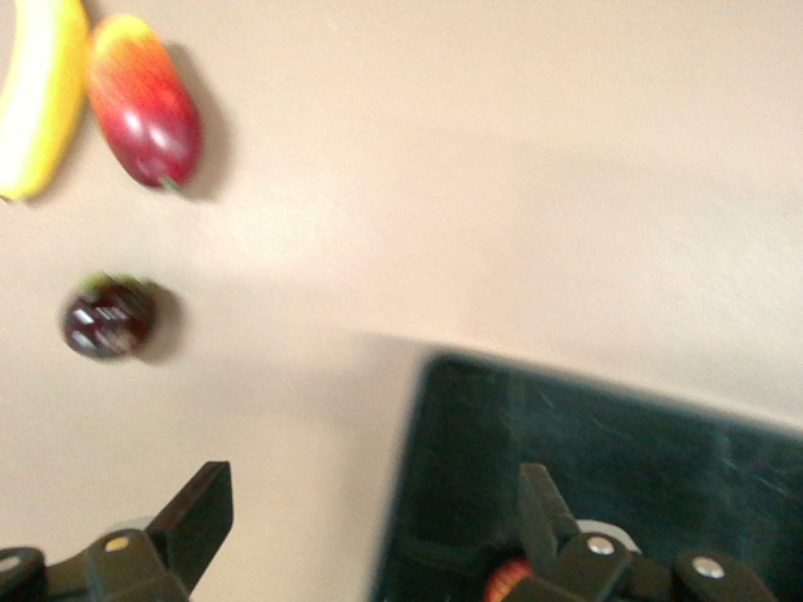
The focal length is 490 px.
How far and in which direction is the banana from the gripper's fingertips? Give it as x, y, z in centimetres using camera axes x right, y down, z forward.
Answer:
-26.5, -22.1, 19.7
